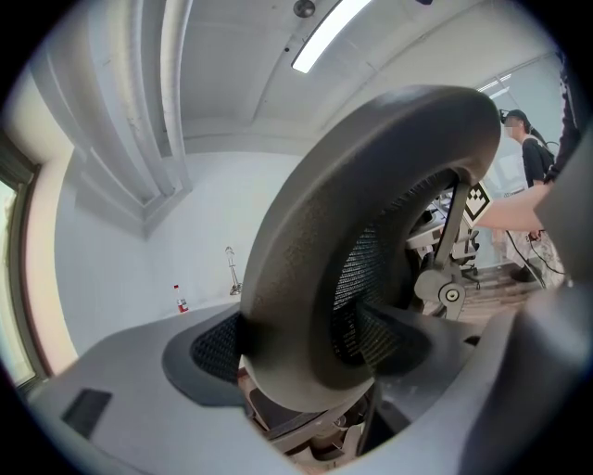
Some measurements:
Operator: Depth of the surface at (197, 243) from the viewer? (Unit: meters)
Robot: 1.196
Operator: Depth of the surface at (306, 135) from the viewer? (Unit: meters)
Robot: 2.566
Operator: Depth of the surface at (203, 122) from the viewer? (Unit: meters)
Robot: 1.540
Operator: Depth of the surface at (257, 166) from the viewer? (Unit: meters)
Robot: 1.711
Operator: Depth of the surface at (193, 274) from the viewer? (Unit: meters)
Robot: 1.114
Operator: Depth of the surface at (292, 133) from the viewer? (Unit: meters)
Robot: 2.384
